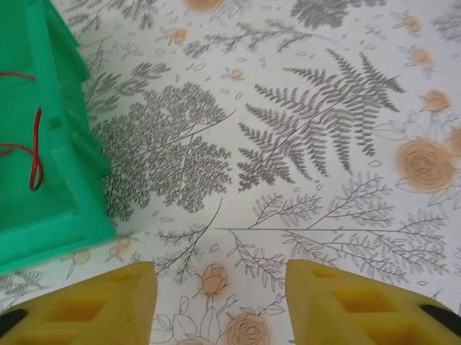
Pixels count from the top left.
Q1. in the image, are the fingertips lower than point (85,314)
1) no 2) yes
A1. 1) no

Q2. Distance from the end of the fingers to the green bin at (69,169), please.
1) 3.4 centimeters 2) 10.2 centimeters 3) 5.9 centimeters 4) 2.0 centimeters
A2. 2) 10.2 centimeters

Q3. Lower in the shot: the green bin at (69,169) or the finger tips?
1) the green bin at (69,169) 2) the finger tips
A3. 2) the finger tips

